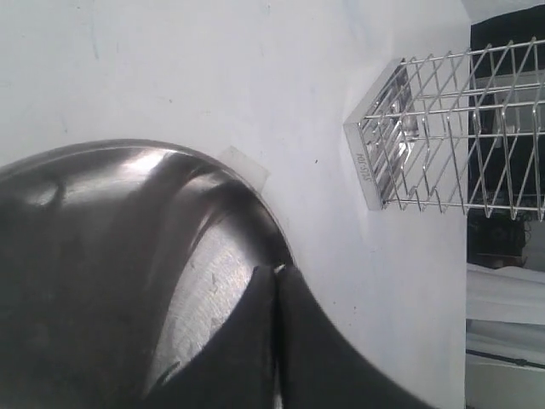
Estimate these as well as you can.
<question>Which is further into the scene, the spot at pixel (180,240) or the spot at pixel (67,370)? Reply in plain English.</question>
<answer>Between the spot at pixel (67,370) and the spot at pixel (180,240), the one that lies farther from the camera is the spot at pixel (180,240).</answer>
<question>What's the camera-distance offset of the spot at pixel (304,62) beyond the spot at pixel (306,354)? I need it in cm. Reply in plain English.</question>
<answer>The extra depth of the spot at pixel (304,62) over the spot at pixel (306,354) is 24.4 centimeters.</answer>
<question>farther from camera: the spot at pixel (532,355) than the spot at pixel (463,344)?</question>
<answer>yes</answer>
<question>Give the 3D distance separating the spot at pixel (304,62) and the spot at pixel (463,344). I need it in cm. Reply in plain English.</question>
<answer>The distance separating the spot at pixel (304,62) and the spot at pixel (463,344) is roughly 61.8 centimeters.</answer>
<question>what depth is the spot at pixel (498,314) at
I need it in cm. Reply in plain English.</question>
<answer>From the viewpoint of this photo, the spot at pixel (498,314) is 191.9 centimeters away.</answer>
